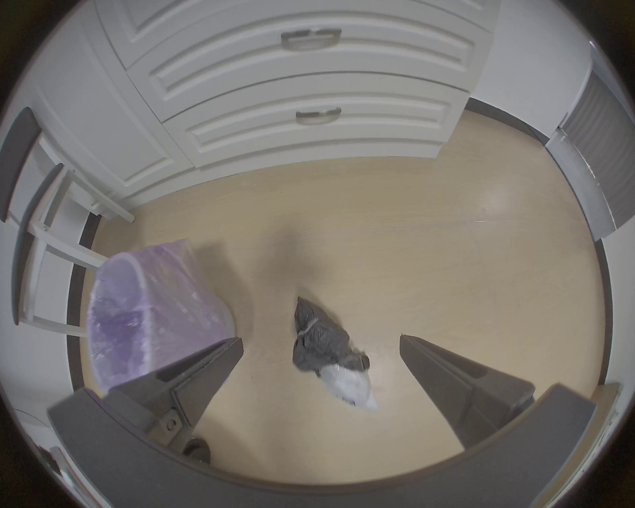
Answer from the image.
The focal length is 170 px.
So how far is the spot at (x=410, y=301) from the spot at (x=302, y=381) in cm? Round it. 29
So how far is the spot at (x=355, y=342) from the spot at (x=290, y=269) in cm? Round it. 21
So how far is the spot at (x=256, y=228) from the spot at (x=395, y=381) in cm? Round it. 48
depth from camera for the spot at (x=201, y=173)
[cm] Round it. 48
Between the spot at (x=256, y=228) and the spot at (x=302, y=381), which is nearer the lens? spot at (x=302, y=381)
